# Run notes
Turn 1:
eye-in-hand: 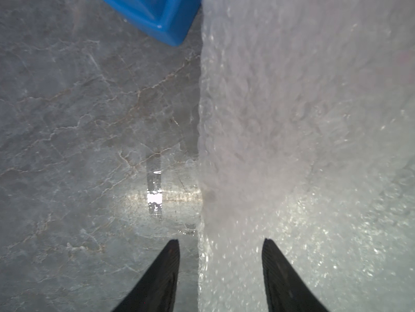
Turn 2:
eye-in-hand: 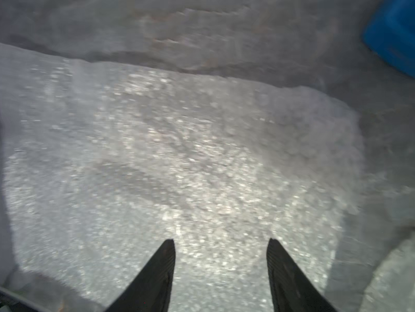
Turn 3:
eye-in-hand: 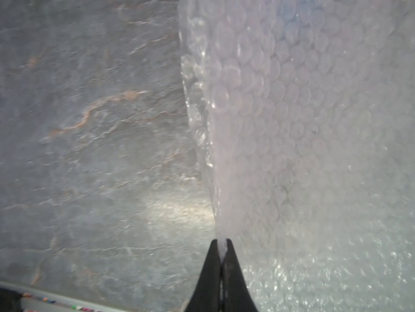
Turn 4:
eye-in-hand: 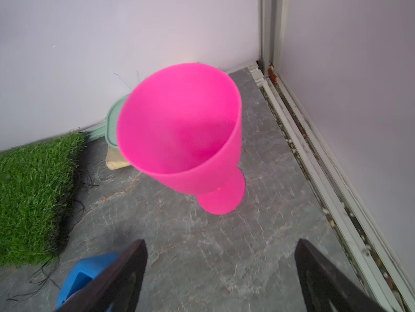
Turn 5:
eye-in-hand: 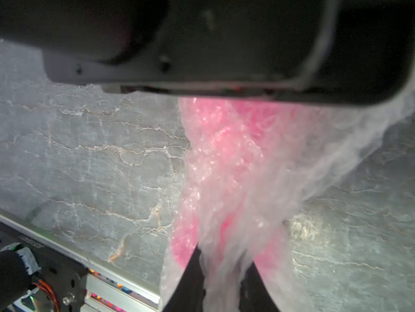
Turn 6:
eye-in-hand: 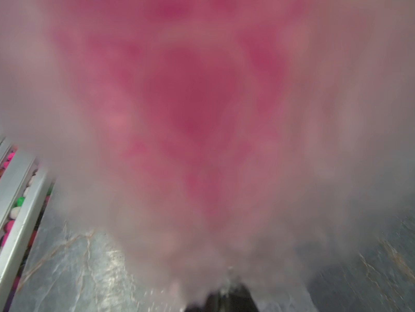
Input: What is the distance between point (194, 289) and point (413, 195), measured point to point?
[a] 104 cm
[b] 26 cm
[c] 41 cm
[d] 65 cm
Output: b
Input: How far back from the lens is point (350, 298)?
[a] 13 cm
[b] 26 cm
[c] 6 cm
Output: a
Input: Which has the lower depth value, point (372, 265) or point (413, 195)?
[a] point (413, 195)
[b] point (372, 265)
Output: b
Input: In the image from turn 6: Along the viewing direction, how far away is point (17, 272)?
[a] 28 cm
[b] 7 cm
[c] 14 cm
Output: c
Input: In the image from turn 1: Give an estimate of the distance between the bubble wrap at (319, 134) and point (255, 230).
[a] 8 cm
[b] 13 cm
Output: a
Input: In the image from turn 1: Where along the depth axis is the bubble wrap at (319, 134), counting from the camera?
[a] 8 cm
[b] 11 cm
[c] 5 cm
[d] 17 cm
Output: b
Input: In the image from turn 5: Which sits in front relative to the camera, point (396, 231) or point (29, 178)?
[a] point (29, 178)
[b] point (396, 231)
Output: b
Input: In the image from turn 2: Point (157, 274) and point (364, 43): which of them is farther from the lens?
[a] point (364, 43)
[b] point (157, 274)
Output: a
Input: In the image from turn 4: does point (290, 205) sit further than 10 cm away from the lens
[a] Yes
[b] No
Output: a
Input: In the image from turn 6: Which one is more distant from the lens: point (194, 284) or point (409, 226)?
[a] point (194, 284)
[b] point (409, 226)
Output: b
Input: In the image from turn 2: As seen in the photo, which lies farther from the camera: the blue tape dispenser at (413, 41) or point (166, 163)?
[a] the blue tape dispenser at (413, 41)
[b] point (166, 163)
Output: b
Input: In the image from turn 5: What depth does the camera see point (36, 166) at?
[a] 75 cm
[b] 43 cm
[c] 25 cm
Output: c
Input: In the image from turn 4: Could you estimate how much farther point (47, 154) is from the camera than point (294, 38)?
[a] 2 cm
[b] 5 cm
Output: b
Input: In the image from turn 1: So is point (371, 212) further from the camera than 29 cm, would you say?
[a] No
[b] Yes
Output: a
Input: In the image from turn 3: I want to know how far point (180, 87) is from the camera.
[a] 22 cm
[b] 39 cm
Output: a
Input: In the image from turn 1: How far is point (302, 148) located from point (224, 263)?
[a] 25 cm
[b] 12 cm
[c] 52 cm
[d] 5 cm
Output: b
